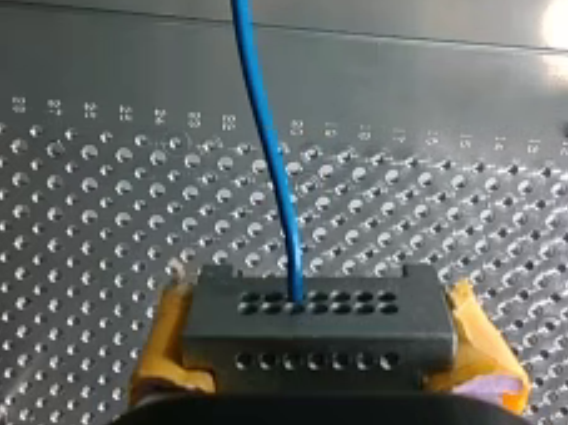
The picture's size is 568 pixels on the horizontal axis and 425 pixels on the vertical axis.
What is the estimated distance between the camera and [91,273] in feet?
1.545

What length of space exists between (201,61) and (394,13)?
0.111m

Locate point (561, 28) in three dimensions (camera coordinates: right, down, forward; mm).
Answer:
(155, -103, 418)

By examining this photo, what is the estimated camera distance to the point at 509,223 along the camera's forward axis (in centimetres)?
45.4

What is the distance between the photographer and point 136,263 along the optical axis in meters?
0.468

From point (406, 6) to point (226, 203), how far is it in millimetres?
155

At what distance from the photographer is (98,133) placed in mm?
442

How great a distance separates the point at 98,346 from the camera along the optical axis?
1.591 feet

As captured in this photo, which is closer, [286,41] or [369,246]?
[286,41]

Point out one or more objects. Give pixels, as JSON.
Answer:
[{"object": "dark grey connector", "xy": [319, 318]}]

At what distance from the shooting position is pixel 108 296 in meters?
0.477

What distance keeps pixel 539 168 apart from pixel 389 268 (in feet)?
0.354

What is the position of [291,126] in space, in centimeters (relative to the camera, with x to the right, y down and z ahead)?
(0.4, -5.0, 43.8)

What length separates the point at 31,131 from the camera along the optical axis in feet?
1.450

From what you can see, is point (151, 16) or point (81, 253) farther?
point (81, 253)

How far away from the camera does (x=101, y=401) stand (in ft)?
1.633

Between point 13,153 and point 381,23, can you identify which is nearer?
point 381,23

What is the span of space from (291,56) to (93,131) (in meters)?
0.123
